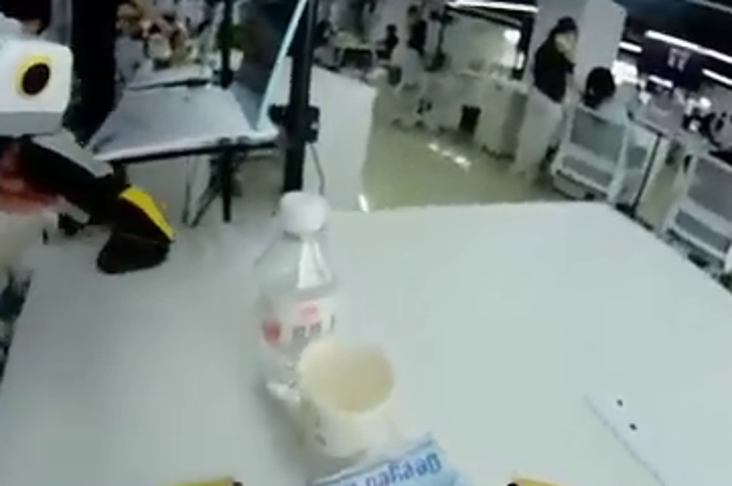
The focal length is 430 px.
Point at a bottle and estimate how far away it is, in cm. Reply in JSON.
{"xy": [293, 270], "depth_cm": 29.1}
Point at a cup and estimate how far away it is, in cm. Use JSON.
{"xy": [347, 377], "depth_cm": 29.2}
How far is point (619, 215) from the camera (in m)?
0.926
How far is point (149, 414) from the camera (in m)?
0.324
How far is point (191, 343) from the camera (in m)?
0.403
